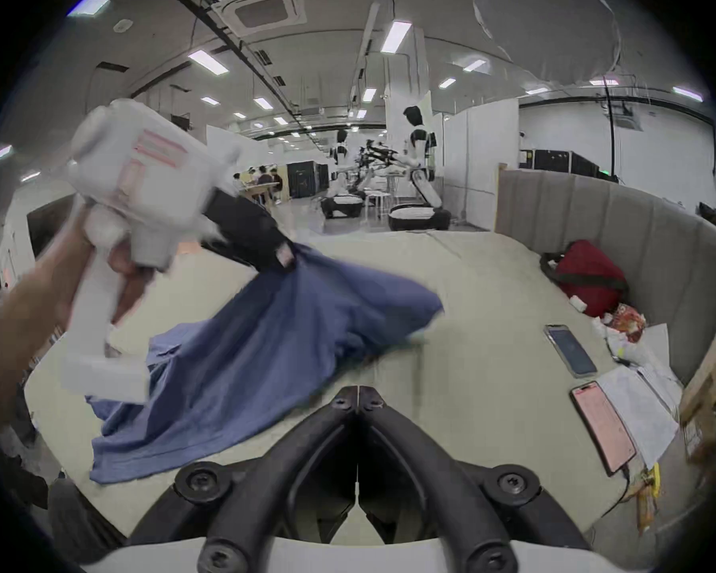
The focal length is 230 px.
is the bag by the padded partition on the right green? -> no, the bag over there is red.
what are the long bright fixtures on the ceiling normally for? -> they're normally used to light up the room.
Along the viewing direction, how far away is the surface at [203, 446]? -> Its depth is about 193 mm.
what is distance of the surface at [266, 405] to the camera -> Close to 253 mm.
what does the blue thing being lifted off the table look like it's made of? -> it looks like it's made of soft fabric.
